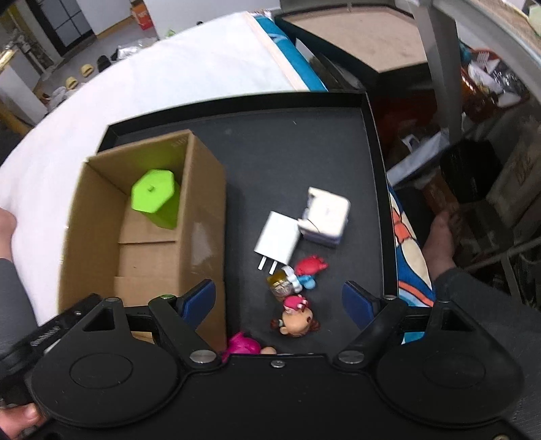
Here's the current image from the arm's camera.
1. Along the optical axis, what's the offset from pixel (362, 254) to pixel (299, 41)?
The gap is 0.179 m.
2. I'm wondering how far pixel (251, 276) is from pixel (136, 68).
My estimate is 0.549 m.
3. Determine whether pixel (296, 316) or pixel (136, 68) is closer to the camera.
Pixel (296, 316) is nearer.
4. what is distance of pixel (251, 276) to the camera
Depth: 0.260 m.
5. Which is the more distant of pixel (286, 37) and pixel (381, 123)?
I'd go with pixel (381, 123).
